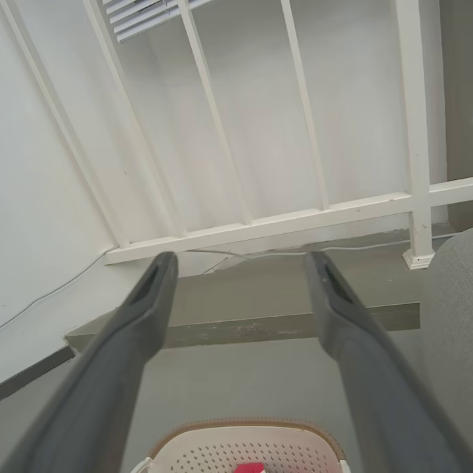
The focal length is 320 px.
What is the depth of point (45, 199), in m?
0.853
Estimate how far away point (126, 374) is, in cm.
7.3
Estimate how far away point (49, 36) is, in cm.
77.7
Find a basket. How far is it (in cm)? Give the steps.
Position in the image: (211, 445)
Endpoints: (156, 445), (338, 445)
Size in the image = 338 − 156 = 182 px
True size ≈ 26.1 cm
Distance = focal length × true size ÷ size in the image = 320 × 26.1 ÷ 182 = 45.9 cm
